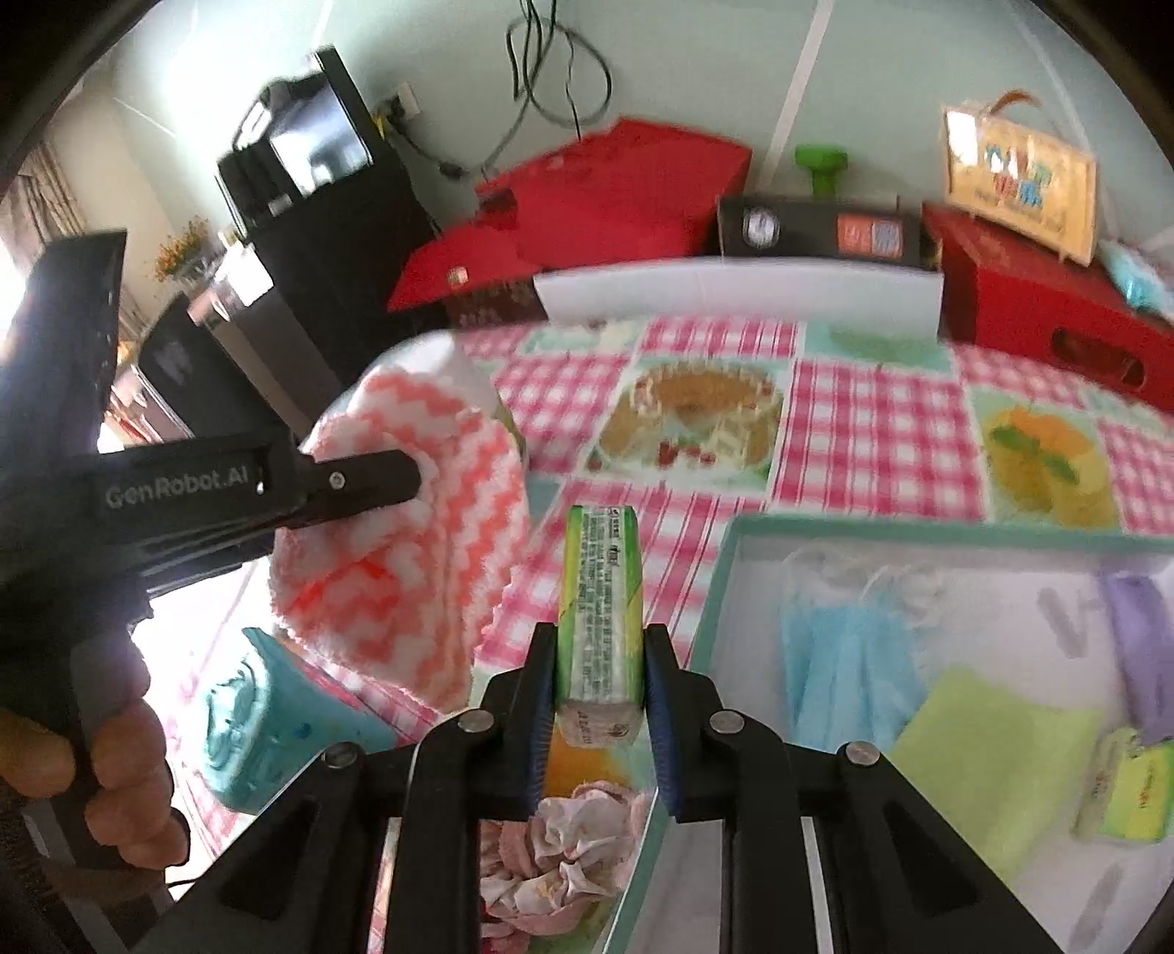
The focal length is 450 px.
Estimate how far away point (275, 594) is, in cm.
12.0
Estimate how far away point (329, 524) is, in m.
0.122
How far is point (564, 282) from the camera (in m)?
0.423
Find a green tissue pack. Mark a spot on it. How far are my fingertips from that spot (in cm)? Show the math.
Where the fingertips would meet: at (598, 641), depth: about 12.9 cm
Green tissue pack: at (600, 602), depth: about 11.0 cm
Forward = object depth - fingertip depth = 11.0 - 12.9 = -1.9 cm
Right of the fingertips: about 0.0 cm
Down from the fingertips: about -1.5 cm
Straight-line distance = sqrt(forward^2 + right^2 + down^2) = sqrt((-1.9)^2 + 0.0^2 + (-1.5)^2) = 2.4 cm
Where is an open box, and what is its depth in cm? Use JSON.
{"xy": [741, 543], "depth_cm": 19.0}
